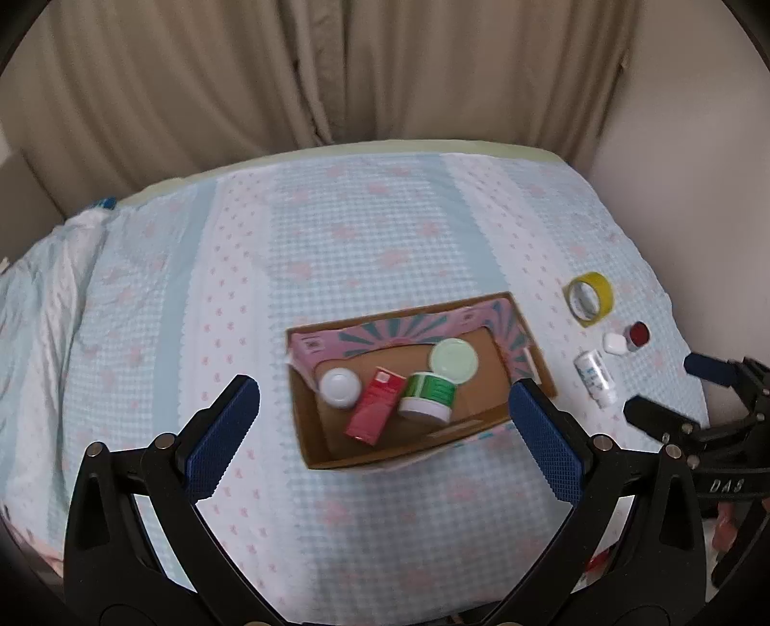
The pale green lid: which way does the cardboard box at (318, 446) have to move to get there, right or left? right
Is a gripper opening of 3cm too small to fit around the red carton at (377, 410)? yes
how far and which way, in camera directions (left/right, up/down, forward/back), is the pale green lid at (454, 361) from the red carton at (377, 410)? right 10.7cm; up 5.4cm; forward 4.0cm
How should the cardboard box at (318, 446) be displaced, using the camera's left/right, up/down and forward/back directions, so that it sits where the tipped green-labelled tub at (427, 395) is? right 13.4cm; up 5.9cm; forward 3.0cm
